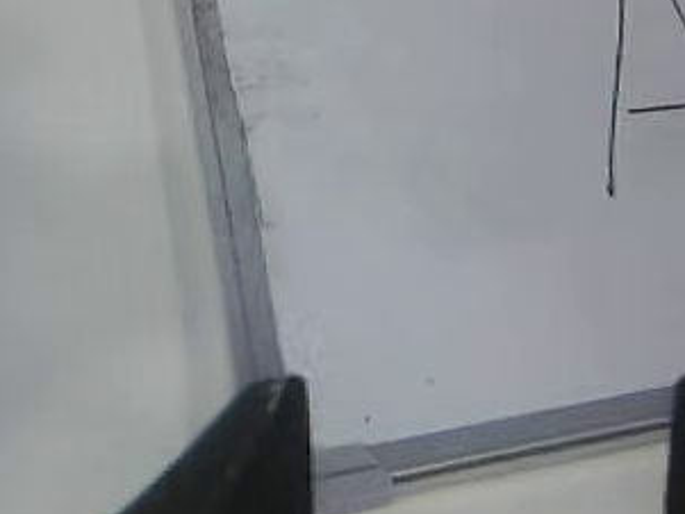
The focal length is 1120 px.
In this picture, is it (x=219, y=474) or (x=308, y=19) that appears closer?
(x=219, y=474)

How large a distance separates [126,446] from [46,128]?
14.2 cm

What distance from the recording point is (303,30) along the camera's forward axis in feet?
1.64

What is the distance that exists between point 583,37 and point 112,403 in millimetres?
261

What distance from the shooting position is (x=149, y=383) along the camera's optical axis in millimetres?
423

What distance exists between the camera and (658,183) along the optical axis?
0.47 m

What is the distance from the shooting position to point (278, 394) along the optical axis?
0.371 feet

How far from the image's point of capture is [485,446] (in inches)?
16.21

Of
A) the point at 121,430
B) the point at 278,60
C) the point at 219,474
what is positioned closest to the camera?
the point at 219,474

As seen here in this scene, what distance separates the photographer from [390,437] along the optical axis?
0.41 meters

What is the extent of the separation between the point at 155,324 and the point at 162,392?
0.03 metres

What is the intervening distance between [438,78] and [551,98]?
52 mm

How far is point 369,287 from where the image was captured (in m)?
0.44

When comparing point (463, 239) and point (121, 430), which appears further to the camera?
point (463, 239)

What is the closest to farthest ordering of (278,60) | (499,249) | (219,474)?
(219,474) → (499,249) → (278,60)

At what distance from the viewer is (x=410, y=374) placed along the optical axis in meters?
0.42

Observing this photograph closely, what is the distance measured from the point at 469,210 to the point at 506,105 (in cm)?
5.8

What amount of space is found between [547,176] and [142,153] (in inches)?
6.63

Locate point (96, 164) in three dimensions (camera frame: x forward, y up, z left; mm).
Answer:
(466, 38, 98)

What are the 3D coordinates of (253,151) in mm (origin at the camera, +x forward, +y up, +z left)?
(468, 44, 37)

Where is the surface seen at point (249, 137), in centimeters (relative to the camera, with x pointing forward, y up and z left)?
(47.1, 5.0, 3.9)

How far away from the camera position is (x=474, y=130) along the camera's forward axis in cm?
47.8

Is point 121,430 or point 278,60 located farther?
point 278,60
